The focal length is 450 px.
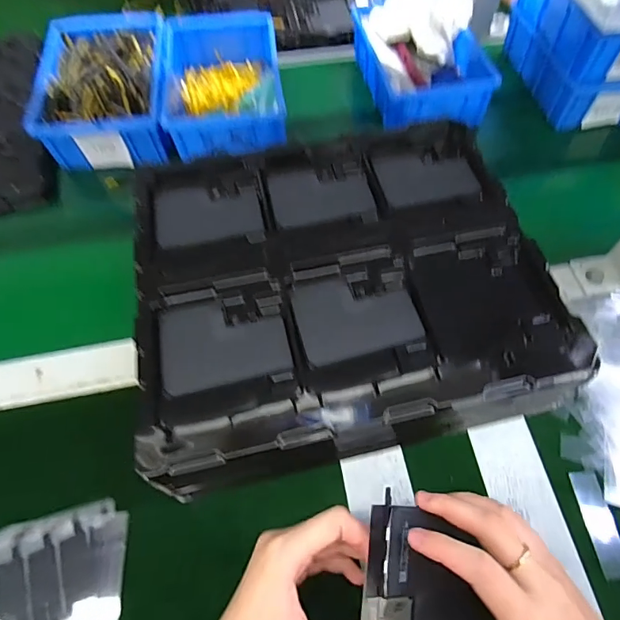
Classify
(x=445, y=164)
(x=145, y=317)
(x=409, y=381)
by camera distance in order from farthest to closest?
(x=445, y=164) → (x=145, y=317) → (x=409, y=381)

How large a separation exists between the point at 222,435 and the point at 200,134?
354 mm

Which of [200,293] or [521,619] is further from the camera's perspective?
[200,293]

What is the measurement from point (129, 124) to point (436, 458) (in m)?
0.470

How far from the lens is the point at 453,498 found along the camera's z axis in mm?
272

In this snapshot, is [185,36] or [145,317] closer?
[145,317]

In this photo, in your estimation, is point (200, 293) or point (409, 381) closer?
point (409, 381)

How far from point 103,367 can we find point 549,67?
2.031 ft

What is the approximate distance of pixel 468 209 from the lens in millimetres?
388

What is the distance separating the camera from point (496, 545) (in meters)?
0.243

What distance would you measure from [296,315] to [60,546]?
24.3cm

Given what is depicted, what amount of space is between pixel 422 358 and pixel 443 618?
15.8 cm

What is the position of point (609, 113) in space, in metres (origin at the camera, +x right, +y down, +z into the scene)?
(0.388, -0.254, 0.549)

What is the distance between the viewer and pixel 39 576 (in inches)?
13.21

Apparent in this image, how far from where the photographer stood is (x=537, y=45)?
1.833ft

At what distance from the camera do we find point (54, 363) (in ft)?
1.390

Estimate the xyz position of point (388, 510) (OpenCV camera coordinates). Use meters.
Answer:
(0.048, 0.120, 0.266)

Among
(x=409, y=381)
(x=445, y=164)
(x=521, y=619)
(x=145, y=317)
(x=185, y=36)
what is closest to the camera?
(x=521, y=619)

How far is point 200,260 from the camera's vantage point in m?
0.380

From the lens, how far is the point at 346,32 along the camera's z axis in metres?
0.645

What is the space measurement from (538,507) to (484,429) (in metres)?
0.069

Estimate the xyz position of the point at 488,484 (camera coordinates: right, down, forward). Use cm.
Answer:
(14.4, 14.0, 34.9)

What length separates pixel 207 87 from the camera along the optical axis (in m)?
0.584
